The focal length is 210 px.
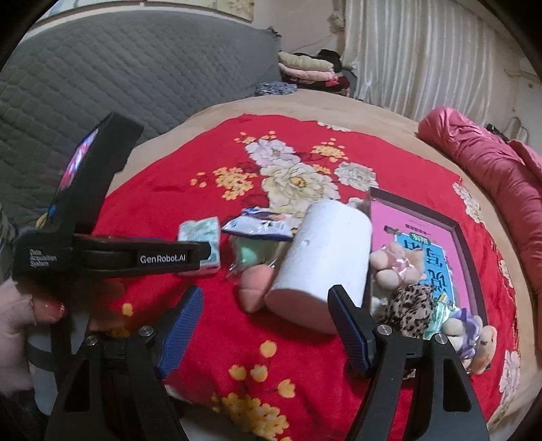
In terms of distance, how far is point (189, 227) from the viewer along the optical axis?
26.6cm

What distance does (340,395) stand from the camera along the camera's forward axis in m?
0.145

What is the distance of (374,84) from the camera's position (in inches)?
74.51

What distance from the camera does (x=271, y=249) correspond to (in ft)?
0.806

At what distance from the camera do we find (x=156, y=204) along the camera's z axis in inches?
13.04

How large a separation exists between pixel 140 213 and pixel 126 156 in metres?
0.251

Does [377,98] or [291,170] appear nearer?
[291,170]

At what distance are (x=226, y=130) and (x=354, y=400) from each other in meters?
0.677

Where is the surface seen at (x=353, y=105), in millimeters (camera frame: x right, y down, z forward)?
(580, -854, 1135)

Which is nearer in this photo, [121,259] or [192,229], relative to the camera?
[121,259]

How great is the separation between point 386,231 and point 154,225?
371 mm

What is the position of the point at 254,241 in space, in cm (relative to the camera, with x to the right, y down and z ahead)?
(-1.5, 1.0, 23.6)

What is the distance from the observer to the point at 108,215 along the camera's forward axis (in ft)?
0.961

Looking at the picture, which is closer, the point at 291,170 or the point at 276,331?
the point at 276,331

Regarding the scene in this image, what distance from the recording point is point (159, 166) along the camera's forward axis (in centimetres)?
41.8

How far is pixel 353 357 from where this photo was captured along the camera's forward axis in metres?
0.075

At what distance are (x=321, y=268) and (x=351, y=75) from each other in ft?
8.930

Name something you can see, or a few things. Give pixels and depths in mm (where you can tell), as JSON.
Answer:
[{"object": "pink sponge", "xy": [254, 288], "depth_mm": 208}, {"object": "white paper roll", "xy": [322, 261], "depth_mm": 176}, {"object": "pink-lined tray", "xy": [462, 244]}, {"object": "leopard-print scrunchie", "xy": [410, 305], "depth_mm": 163}]
